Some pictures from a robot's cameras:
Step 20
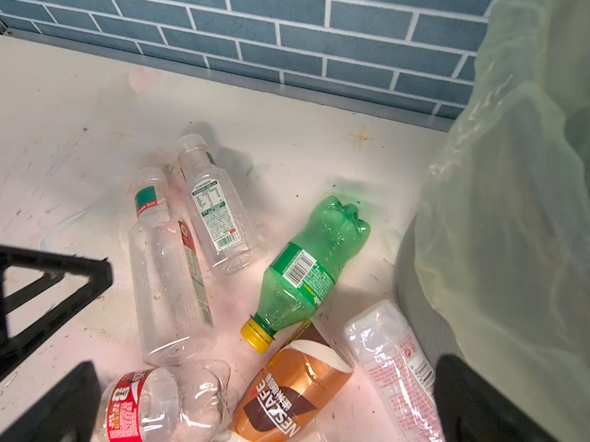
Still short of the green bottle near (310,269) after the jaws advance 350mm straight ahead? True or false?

false

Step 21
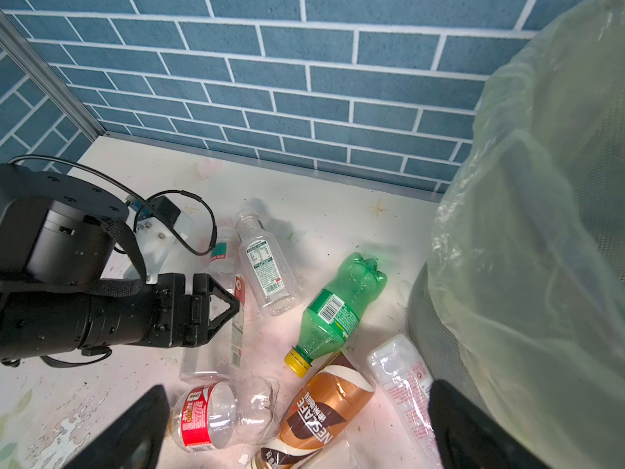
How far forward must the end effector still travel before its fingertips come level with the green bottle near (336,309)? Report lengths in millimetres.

around 186mm

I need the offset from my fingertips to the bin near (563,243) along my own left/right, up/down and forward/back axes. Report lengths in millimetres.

91mm to the right, 49mm up, 16mm forward

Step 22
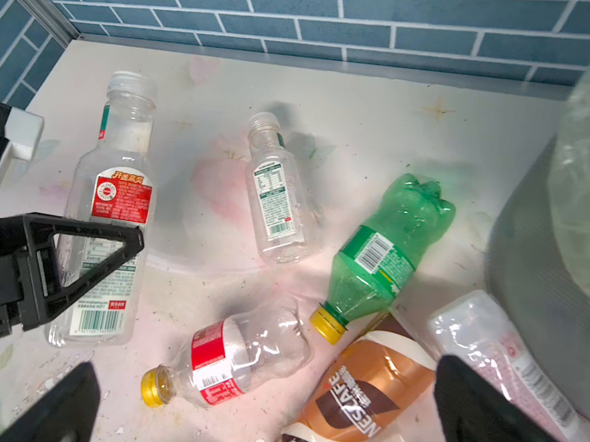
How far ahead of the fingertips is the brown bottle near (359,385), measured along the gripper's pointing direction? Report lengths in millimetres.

around 103mm

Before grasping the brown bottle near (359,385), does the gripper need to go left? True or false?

false

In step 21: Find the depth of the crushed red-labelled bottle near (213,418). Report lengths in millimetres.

around 277mm

